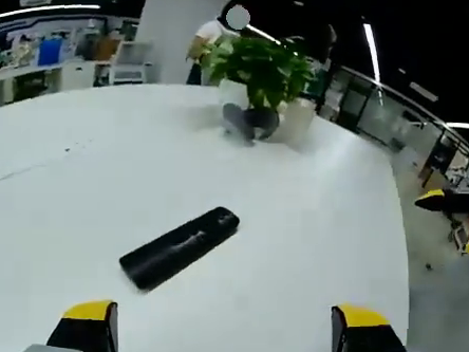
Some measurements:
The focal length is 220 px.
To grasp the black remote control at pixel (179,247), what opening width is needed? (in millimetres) 42 millimetres
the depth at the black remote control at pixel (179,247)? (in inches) 8.5 inches
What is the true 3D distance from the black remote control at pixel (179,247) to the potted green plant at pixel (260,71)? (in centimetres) 50.9 centimetres
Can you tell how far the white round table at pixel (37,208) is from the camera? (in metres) 0.210 metres
